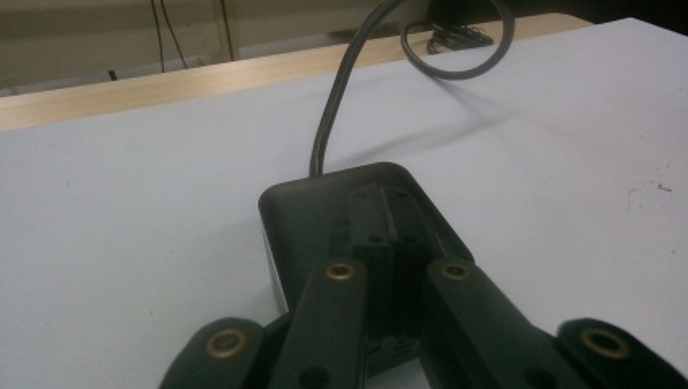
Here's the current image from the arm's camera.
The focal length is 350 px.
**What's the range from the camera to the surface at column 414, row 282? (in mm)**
79mm

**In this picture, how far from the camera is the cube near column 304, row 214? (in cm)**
11.8cm

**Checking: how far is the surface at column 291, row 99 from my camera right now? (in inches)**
11.0in

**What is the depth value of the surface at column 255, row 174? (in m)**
0.217m

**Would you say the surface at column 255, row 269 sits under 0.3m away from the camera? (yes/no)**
Yes

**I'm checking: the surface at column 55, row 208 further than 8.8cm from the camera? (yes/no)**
Yes

